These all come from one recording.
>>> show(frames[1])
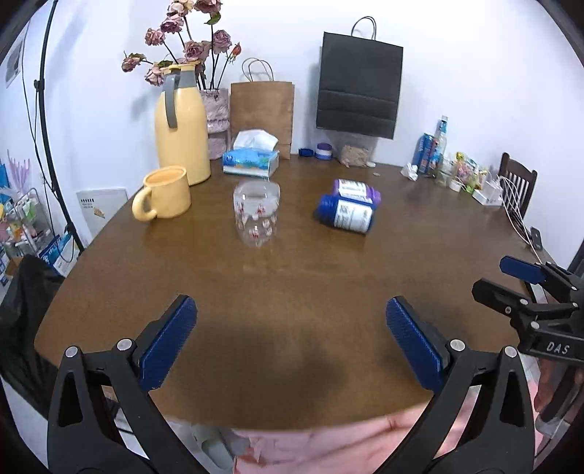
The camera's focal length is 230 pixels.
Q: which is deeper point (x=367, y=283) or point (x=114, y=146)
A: Point (x=114, y=146).
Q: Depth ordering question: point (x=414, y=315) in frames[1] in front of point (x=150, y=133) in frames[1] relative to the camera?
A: Yes.
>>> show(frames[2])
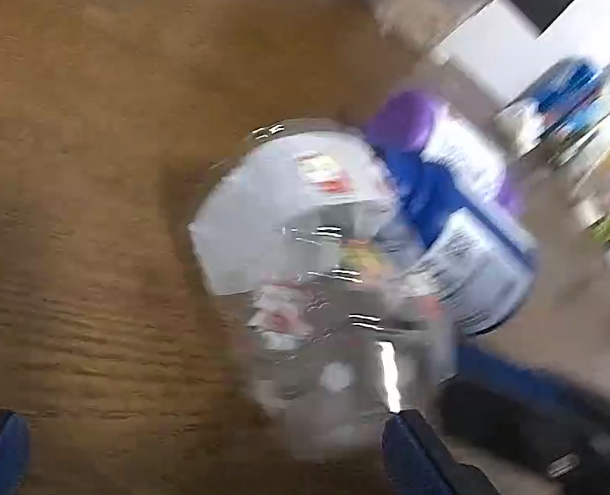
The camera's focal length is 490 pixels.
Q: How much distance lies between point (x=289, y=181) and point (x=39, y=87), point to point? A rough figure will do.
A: 11cm.
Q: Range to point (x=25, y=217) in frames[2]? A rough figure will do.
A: 13cm.
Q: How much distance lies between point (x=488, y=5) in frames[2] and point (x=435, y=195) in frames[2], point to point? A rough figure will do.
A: 56cm.
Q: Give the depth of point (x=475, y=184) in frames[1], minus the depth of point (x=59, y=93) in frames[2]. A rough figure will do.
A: 52cm.
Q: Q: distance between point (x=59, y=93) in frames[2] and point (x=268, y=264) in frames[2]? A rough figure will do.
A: 11cm.
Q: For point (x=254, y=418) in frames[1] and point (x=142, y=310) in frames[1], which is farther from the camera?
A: Point (x=142, y=310) in frames[1].
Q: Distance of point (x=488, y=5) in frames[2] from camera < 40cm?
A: No.
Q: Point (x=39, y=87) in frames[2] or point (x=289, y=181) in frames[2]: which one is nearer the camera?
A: Point (x=289, y=181) in frames[2].
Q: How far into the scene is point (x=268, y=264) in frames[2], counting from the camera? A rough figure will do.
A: 13cm.
